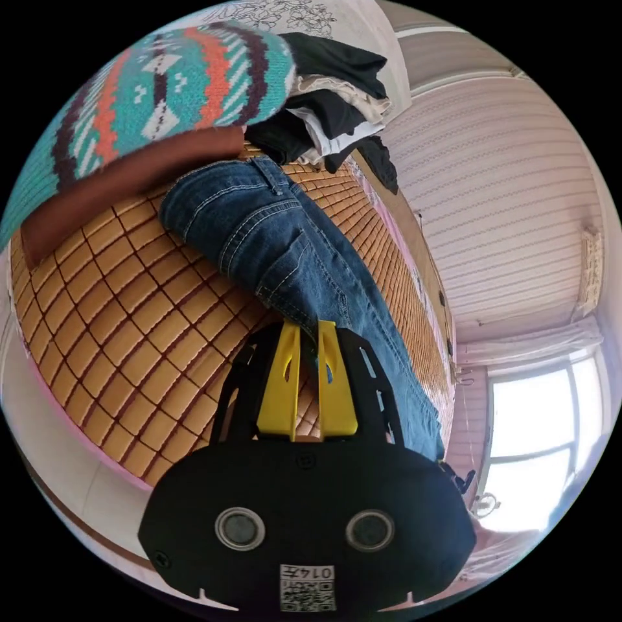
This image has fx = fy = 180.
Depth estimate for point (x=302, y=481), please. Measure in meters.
About 0.040 meters.

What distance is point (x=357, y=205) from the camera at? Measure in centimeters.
Point (x=357, y=205) sits about 49.5 centimeters away.

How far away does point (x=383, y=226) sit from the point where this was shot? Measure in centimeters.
I'd say 61.1 centimeters.

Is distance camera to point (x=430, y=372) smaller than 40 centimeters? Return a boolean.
false

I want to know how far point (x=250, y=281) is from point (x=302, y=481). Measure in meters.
Roughly 0.133 meters in a straight line.

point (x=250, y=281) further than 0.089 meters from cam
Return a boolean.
true

